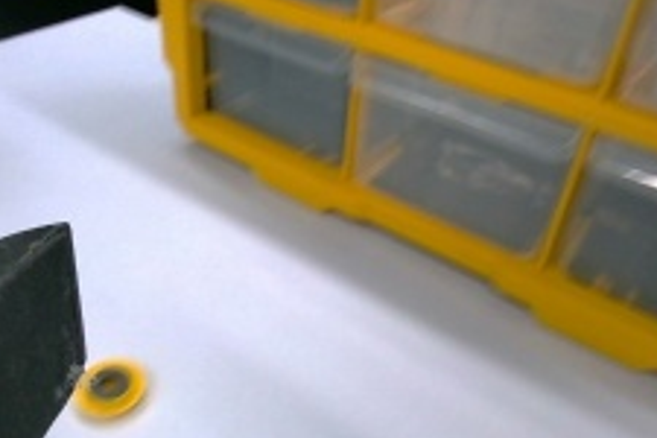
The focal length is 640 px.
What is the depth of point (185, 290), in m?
0.327
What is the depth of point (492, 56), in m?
0.290
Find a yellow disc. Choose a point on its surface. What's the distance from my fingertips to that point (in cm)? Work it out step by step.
Where the fingertips would meet: at (375, 241), depth: about 11.2 cm
Yellow disc: at (109, 389), depth: about 26.8 cm
Forward = object depth - fingertip depth = 26.8 - 11.2 = 15.6 cm
Right of the fingertips: about -10.0 cm
Down from the fingertips: about 7.2 cm
Straight-line distance = sqrt(forward^2 + right^2 + down^2) = sqrt(15.6^2 + (-10.0)^2 + 7.2^2) = 19.9 cm
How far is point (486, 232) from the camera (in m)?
0.332
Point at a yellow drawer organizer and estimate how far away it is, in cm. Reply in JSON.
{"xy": [553, 65], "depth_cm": 27.4}
